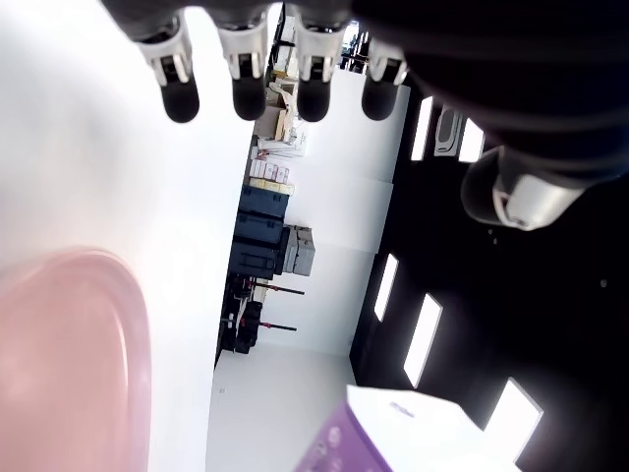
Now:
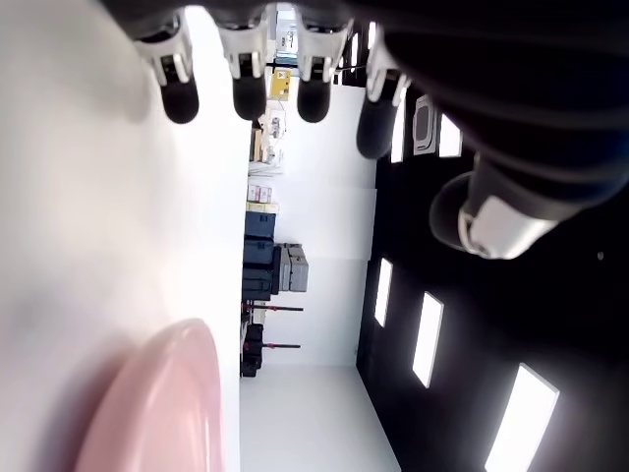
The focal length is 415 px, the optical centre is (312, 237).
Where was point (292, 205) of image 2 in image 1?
[307, 188]
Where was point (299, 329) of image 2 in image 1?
[297, 313]
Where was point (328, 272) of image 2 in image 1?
[334, 260]
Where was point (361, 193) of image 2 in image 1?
[377, 185]
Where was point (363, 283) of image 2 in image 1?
[367, 276]
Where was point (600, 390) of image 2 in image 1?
[583, 418]
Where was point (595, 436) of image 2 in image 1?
[571, 463]
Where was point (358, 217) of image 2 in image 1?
[371, 209]
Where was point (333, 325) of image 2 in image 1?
[332, 314]
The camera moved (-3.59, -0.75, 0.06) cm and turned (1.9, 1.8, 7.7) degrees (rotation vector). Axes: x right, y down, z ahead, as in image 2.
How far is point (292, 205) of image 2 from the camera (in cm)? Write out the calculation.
Same point in image 1: (307, 188)
Lens distortion: small
With the camera's turn undone = (307, 188) rotated by (-1.9, -1.8, -7.7) degrees = (288, 204)
Shift in x = 288 - 292 = -4 px, too small to triangulate
Estimated depth ≈ 385.5 cm
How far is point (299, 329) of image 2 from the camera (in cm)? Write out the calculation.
Same point in image 1: (297, 313)
Lens distortion: small
With the camera's turn undone = (297, 313) rotated by (-1.9, -1.8, -7.7) degrees = (295, 330)
Shift in x = 295 - 299 = -4 px, too small to triangulate
Estimated depth ≈ 412.6 cm
